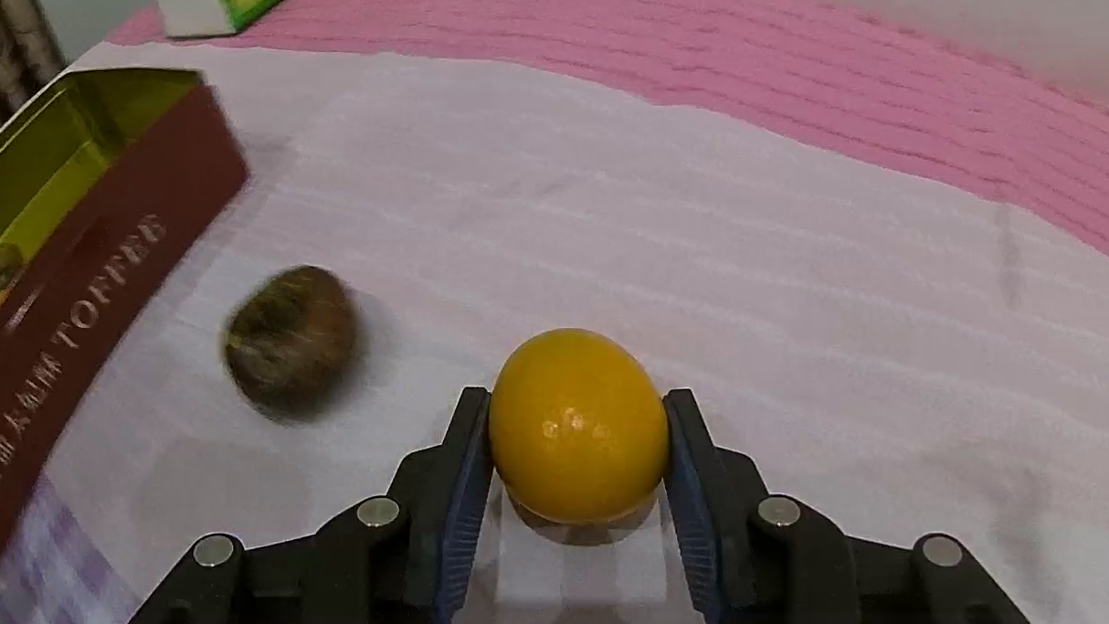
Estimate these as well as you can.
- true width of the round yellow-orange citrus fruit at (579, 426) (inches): 1.3
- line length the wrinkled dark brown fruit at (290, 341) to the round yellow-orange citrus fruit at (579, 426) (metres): 0.081
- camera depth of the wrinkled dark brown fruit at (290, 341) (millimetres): 130
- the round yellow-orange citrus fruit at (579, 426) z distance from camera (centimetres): 9.6
